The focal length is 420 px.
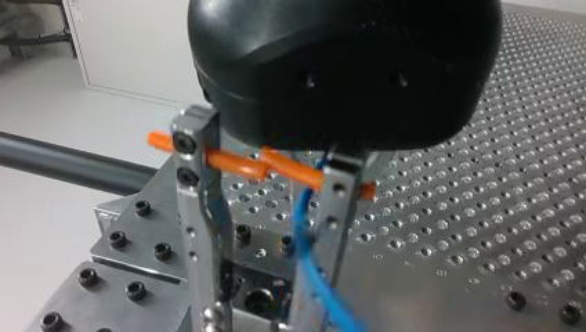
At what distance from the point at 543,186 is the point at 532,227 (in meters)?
0.058

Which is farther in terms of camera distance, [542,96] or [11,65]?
[11,65]

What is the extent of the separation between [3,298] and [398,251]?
1.085m

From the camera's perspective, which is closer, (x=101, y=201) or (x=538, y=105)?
(x=538, y=105)

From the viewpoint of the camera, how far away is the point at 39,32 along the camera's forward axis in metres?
1.869

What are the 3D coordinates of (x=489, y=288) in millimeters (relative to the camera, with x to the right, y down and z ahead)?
(119, 67, 260)

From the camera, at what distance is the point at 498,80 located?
19.54 inches

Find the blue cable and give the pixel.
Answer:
[300, 234]

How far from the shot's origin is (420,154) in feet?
1.198

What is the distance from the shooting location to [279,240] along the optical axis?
0.269 metres

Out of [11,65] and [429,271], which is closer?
[429,271]

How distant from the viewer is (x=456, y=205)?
31.8cm

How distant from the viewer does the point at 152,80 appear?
1608mm

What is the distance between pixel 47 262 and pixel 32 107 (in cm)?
76.9

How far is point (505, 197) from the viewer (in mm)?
334

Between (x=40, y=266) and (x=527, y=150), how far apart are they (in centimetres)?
113.8

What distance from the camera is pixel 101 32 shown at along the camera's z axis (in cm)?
153.4

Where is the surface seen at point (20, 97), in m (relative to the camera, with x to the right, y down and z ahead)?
(-1.069, -0.314, 1.620)
